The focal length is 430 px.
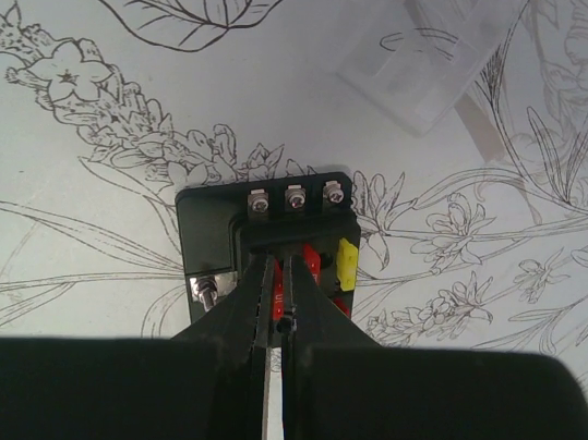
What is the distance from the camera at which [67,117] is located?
0.135m

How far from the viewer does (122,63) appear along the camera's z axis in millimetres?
133

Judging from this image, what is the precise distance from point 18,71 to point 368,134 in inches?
4.83

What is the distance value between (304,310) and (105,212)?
0.096m

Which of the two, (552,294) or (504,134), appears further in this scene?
(552,294)

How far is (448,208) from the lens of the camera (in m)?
0.205

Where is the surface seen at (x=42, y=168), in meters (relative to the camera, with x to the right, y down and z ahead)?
(-0.084, -0.017, 0.140)

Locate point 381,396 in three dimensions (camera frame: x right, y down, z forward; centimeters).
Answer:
(0.6, 1.3, 3.2)

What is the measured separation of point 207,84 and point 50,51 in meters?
0.048

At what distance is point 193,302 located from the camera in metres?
0.178

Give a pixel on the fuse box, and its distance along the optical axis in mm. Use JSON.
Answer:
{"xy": [225, 235], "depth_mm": 167}

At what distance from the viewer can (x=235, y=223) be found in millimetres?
164

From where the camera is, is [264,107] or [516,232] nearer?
[264,107]

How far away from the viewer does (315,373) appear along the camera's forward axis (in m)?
0.037

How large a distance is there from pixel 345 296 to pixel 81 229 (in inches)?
4.28

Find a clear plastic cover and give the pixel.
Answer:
(429, 34)

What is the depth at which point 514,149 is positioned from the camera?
0.659ft

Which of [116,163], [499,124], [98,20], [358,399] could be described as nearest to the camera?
[358,399]

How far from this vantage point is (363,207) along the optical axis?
0.189 m
